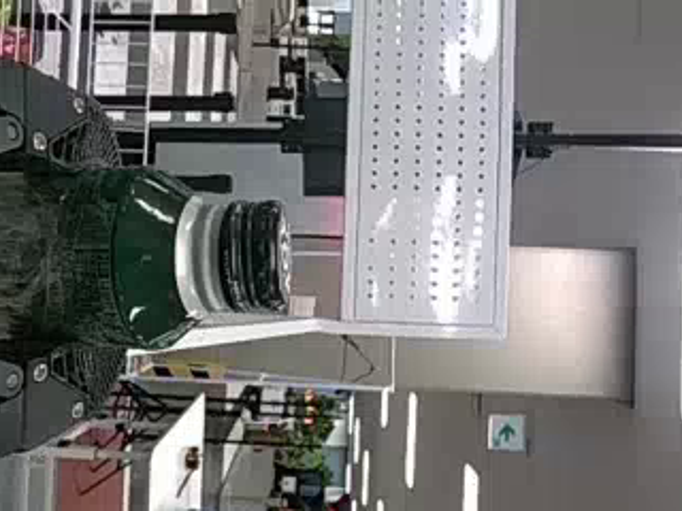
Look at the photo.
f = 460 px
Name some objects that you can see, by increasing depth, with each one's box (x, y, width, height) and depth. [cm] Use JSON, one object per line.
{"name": "white perforated metal panel", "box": [343, 0, 171, 336], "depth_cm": 54.0}
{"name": "black metal pole", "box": [151, 126, 132, 19], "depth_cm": 148.4}
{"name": "black metal pole", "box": [96, 94, 138, 19], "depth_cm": 175.1}
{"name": "black metal pole", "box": [173, 175, 59, 19], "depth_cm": 175.4}

